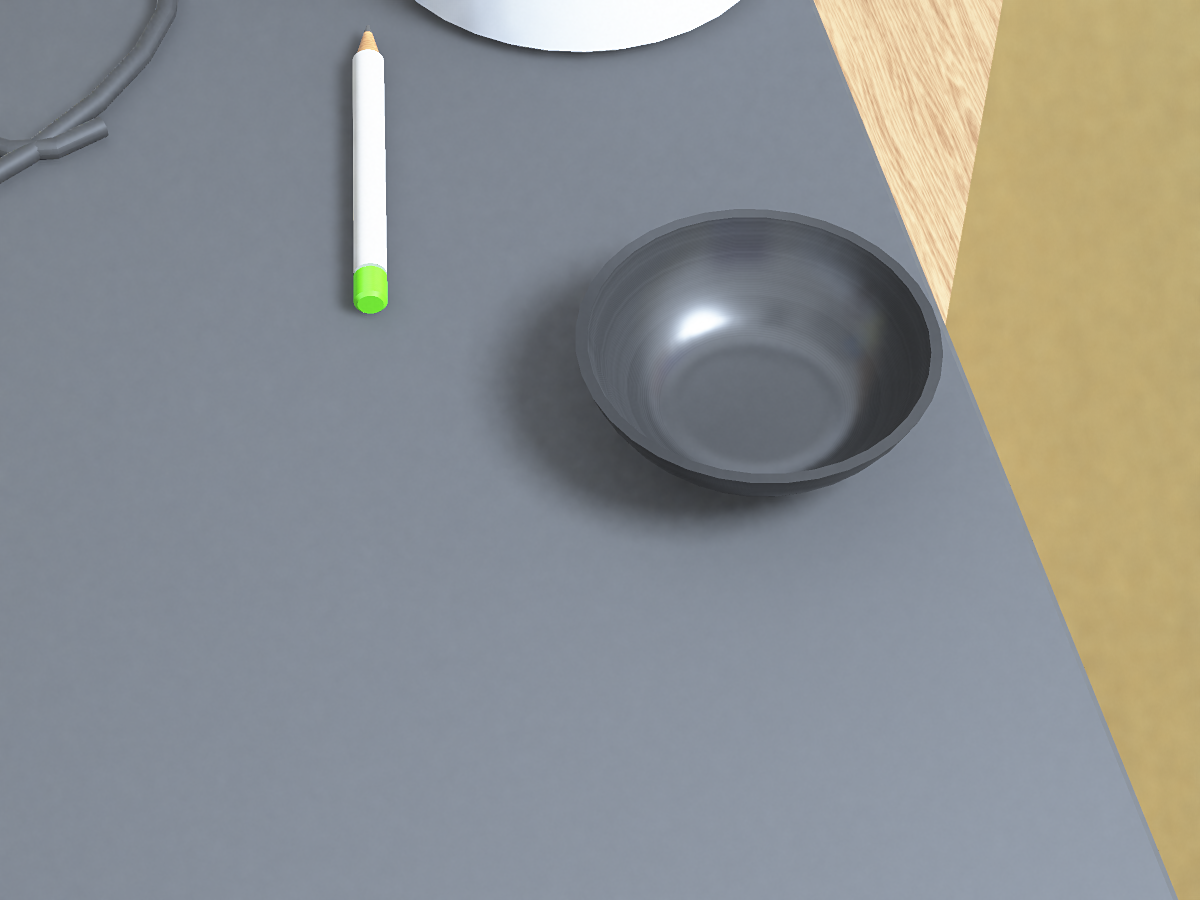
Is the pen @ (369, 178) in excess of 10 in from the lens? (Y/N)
Y
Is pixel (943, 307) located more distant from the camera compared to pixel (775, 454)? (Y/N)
Y
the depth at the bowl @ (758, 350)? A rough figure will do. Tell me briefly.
30 in, roughly.
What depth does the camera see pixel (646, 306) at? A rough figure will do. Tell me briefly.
The depth is 30 in.
